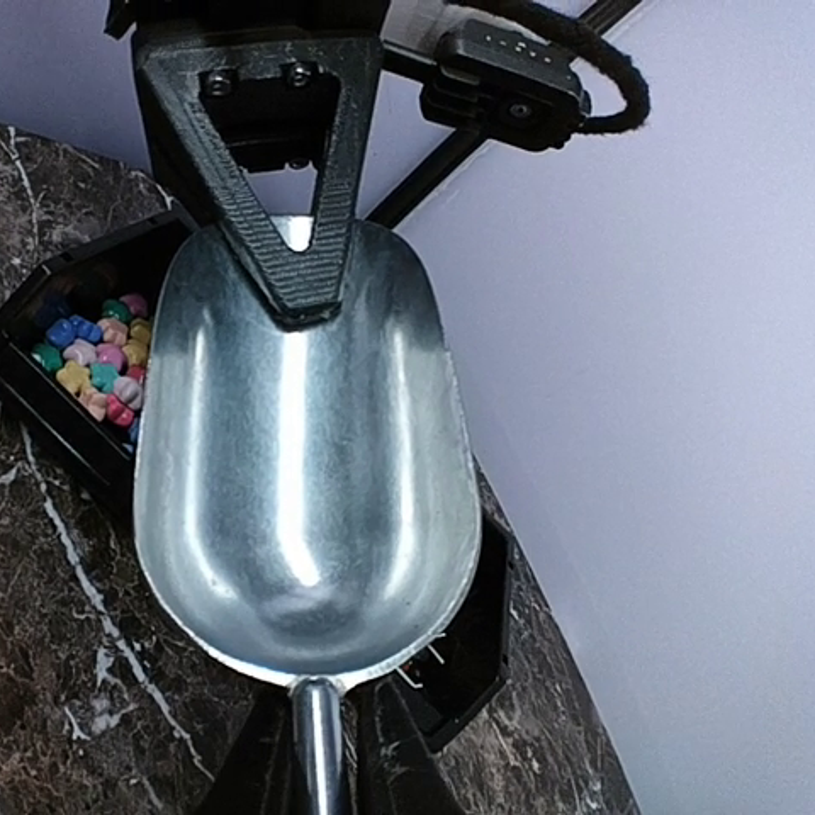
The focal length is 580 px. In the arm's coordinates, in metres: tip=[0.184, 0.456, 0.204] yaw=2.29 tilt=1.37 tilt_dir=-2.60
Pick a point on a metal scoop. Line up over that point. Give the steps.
Metal scoop: at (309, 513)
Where the gripper would land: (31, 788)
Error right in the picture ≈ -0.004 m
Error up in the picture ≈ 0.043 m
Picture right, in the arm's axes = (cos(yaw), sin(yaw)) = (cos(2.29), sin(2.29)) = (-0.659, 0.752)
Picture up, in the arm's axes = (-sin(yaw), cos(yaw)) = (-0.752, -0.659)
Move = error right × picture right + error up × picture up = -0.004 × (-0.659, 0.752) + 0.043 × (-0.752, -0.659) = (-0.030, -0.031) m
New position = tip + move = (0.184, 0.456) + (-0.030, -0.031) = (0.154, 0.425) m
Length of the move = √((-0.030)² + (-0.031)²) = 0.043 m
Already lined up (within 0.02 m)? 0.043 ≥ 0.02, so no
